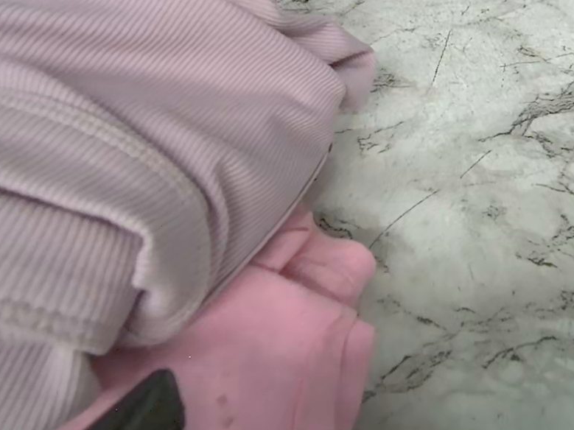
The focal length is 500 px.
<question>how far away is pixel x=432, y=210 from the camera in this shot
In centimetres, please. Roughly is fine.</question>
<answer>22</answer>
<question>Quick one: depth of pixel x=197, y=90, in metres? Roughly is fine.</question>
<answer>0.17</answer>
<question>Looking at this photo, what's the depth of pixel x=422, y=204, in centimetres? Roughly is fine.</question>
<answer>22</answer>
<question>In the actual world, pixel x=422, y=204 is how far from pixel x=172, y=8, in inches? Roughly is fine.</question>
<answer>5</answer>
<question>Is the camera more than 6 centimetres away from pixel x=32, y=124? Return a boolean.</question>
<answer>true</answer>
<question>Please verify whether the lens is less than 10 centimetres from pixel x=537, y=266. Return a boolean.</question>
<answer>false</answer>
